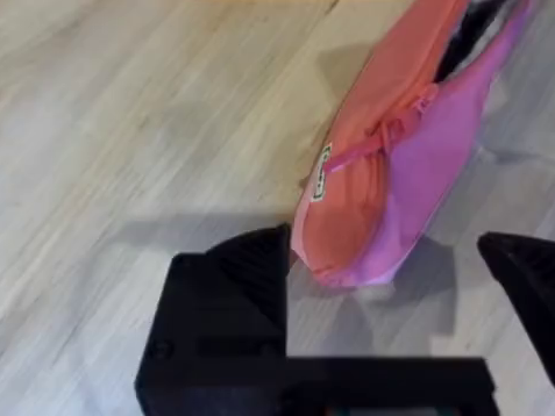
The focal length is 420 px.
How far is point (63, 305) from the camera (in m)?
0.286
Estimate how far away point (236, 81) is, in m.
0.316
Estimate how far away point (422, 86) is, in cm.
22.8
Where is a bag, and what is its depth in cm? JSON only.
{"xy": [399, 141], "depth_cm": 22.9}
